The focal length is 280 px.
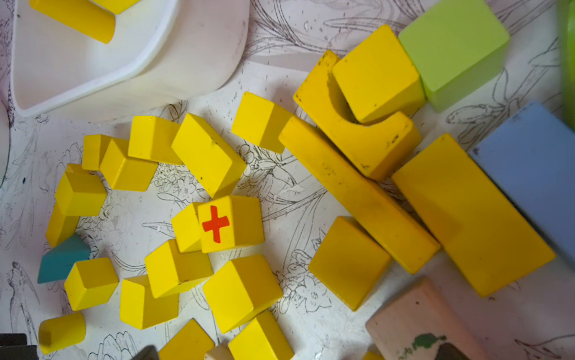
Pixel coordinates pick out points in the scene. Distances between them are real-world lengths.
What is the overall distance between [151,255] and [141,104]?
0.11 meters

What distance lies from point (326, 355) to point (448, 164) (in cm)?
11.6

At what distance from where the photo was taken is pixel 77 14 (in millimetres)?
285

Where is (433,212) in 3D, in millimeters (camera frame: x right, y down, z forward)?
(65, 13, 123)

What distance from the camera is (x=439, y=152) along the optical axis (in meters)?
0.12

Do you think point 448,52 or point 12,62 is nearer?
point 448,52

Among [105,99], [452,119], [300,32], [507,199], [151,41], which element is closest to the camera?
[507,199]

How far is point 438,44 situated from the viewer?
11.6cm

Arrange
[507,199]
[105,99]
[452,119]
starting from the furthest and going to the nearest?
[105,99]
[452,119]
[507,199]

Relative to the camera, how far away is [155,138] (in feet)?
0.71

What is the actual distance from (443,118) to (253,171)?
4.69 inches

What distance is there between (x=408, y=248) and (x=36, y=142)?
0.50 meters

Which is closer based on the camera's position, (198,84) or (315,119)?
(315,119)

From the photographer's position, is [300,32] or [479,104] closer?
[479,104]

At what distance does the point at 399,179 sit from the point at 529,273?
59mm

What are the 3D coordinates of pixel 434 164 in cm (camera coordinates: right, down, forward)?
(6.6, -0.6, 12.5)

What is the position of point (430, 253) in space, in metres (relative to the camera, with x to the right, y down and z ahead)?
(0.057, 0.027, 0.109)

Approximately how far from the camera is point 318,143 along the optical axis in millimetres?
140

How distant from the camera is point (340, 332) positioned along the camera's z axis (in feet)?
0.50

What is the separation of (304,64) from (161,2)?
17.1 cm

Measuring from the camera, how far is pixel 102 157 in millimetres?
256

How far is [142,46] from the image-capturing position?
0.923ft

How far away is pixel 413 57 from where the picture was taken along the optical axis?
0.396ft
